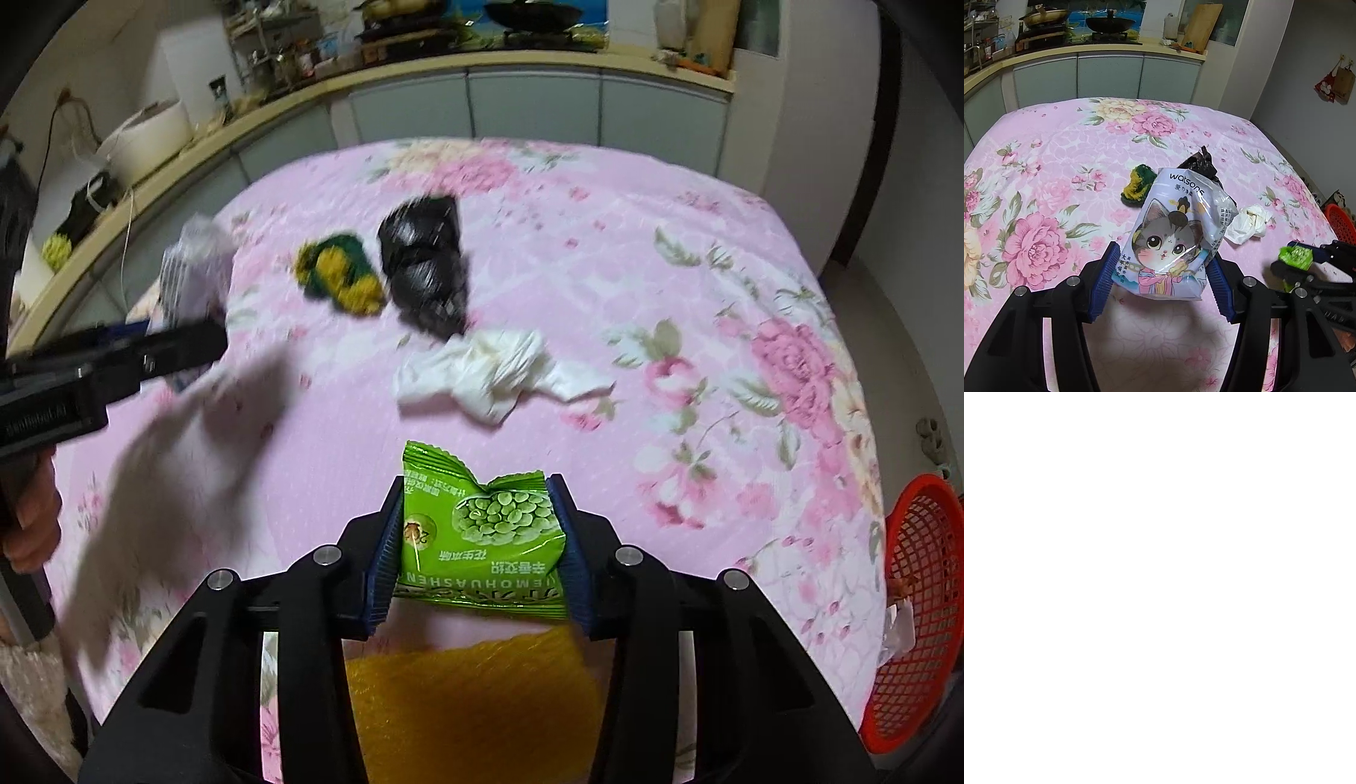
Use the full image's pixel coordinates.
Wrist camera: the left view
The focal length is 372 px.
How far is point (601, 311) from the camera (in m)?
0.187
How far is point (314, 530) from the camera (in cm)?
13.6
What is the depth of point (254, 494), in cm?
14.7
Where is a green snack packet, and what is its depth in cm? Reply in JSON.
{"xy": [483, 531], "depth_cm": 9.7}
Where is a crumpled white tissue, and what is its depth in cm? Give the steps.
Location: (494, 374)
Endpoints: (487, 330), (512, 411)
Apparent size = √((512 − 487)² + (411 − 330)²) = 85 px
Actual size ≈ 3.6 cm
Depth = focal length × actual size ÷ apparent size = 372 × 3.6 ÷ 85 = 15.8 cm
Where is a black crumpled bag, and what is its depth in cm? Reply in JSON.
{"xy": [428, 266], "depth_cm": 17.6}
